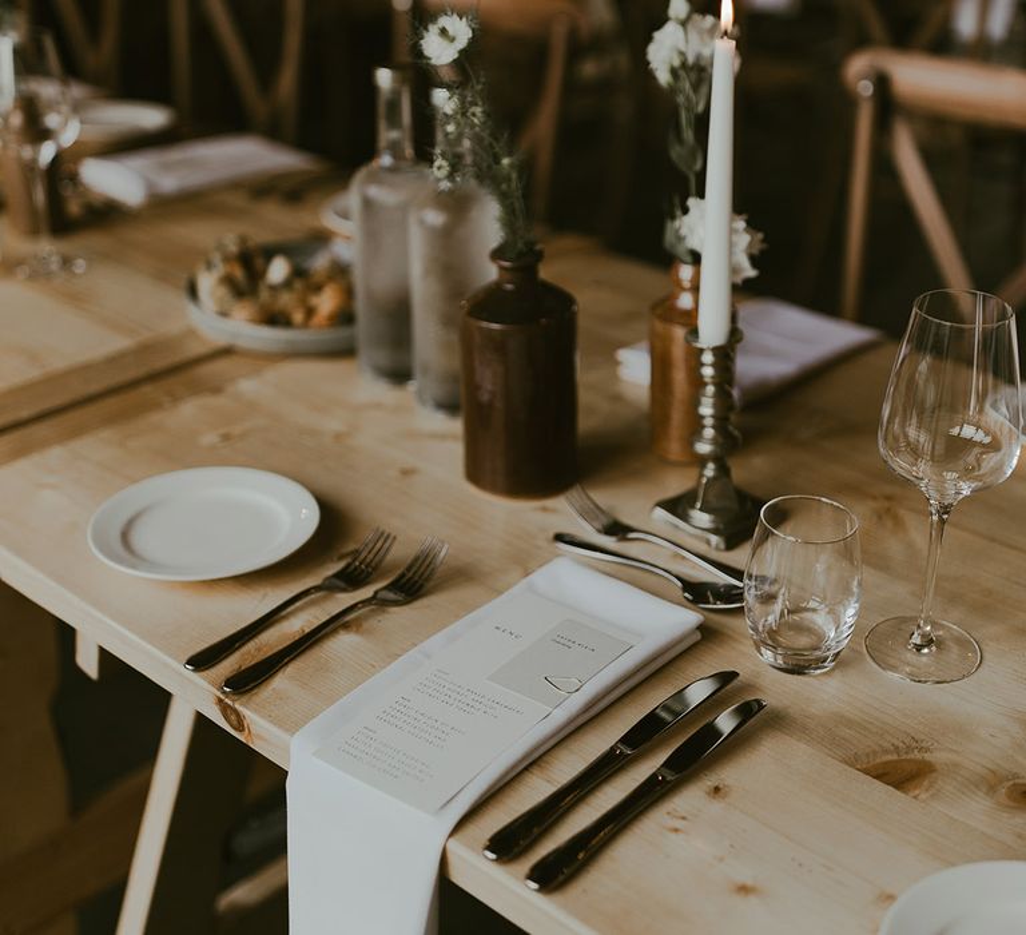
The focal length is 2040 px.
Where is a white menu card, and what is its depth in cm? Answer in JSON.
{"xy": [474, 701], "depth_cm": 117.9}
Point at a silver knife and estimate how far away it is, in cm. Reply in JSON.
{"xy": [601, 768], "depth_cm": 112.6}
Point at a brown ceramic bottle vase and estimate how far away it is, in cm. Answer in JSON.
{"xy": [519, 384], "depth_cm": 137.5}
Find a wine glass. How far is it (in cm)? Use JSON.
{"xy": [946, 450], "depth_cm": 123.0}
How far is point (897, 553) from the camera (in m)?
1.347
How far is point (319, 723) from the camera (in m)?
1.163
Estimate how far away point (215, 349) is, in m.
1.678
